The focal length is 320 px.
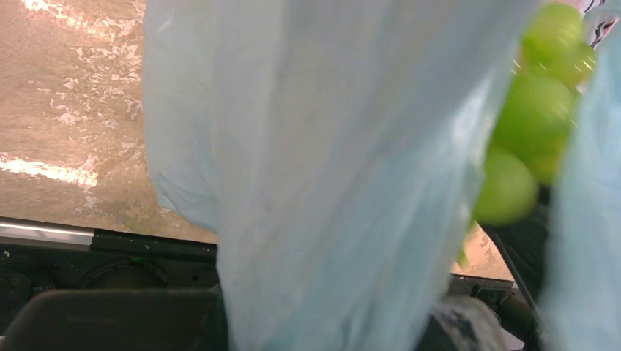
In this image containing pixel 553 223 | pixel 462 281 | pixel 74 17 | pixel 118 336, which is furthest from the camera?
pixel 462 281

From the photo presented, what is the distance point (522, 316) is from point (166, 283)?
1.886 feet

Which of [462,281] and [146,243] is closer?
[146,243]

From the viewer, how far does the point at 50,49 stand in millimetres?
197

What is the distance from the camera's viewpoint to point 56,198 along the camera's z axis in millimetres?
221

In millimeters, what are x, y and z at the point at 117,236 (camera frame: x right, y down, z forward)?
(-156, 46, 246)

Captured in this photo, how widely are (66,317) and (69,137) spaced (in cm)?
23.7

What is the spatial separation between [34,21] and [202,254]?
0.201 meters

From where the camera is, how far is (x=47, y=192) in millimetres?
217

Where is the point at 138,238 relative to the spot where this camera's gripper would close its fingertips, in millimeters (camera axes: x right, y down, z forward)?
(-136, 24, 105)

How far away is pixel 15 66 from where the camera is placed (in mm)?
192

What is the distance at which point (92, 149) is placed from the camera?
8.75 inches

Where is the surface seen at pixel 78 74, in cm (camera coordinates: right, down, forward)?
(-15.8, -6.9, 20.7)

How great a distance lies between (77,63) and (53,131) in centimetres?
4.8

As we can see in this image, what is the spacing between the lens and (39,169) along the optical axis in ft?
0.693

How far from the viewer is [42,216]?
0.220 meters

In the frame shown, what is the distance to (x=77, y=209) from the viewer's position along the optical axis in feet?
0.750

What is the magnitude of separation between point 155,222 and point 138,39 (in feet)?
0.457

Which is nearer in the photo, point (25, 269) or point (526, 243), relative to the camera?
point (526, 243)

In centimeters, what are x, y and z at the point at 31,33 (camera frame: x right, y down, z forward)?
(-17.4, -8.9, 19.1)

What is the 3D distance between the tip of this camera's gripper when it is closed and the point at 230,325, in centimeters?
10.7

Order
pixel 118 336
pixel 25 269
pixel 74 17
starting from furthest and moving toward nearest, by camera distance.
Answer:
pixel 25 269, pixel 74 17, pixel 118 336

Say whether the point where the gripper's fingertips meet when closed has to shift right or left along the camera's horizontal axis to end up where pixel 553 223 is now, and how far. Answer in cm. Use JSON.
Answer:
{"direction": "right", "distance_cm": 8.6}

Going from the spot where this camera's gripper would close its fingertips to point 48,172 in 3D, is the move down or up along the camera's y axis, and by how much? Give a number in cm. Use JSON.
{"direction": "up", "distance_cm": 2.8}

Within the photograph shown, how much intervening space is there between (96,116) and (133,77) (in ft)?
0.123

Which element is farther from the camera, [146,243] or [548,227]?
[146,243]

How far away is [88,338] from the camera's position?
30mm
